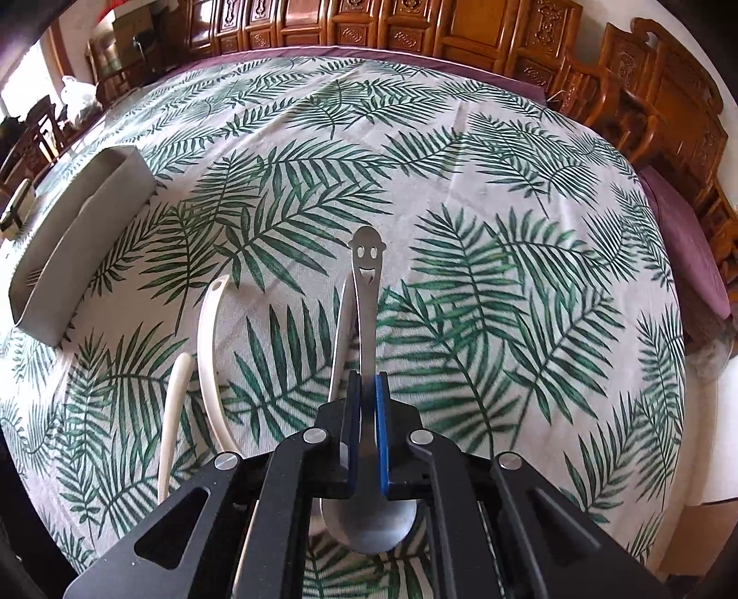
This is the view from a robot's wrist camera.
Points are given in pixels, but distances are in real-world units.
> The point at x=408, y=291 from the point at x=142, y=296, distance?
The vector from the point at x=408, y=291 to the point at x=142, y=296 has a length of 188mm.
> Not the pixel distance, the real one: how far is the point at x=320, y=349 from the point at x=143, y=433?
Straight-line distance, the point at x=320, y=349 to the point at x=143, y=433: 127mm.
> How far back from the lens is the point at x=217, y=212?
The point at x=217, y=212 has a depth from the camera of 191mm.
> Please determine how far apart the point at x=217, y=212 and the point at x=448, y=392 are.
From the point at x=217, y=212 to the point at x=448, y=392 it is 206mm.
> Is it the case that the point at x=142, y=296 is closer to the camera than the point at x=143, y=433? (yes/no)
No.
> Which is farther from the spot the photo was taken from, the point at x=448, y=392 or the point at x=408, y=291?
Measured from the camera, the farther of the point at x=448, y=392 and the point at x=408, y=291 is the point at x=408, y=291.
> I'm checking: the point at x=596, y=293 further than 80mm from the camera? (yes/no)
Yes.
